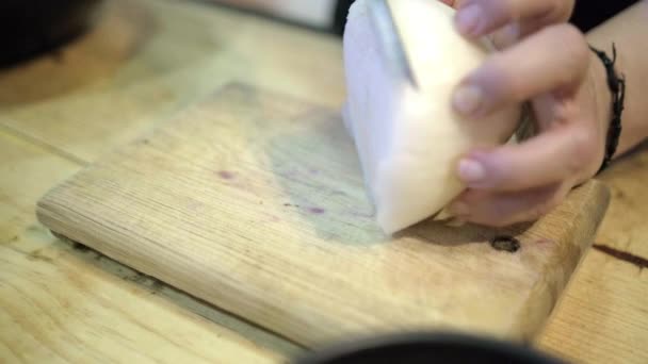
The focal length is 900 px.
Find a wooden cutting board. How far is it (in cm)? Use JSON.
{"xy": [306, 229], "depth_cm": 38.5}
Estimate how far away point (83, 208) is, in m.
0.398
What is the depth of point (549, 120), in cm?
35.5
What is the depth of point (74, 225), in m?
0.396
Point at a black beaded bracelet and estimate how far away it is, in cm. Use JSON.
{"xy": [616, 104], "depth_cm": 42.8}
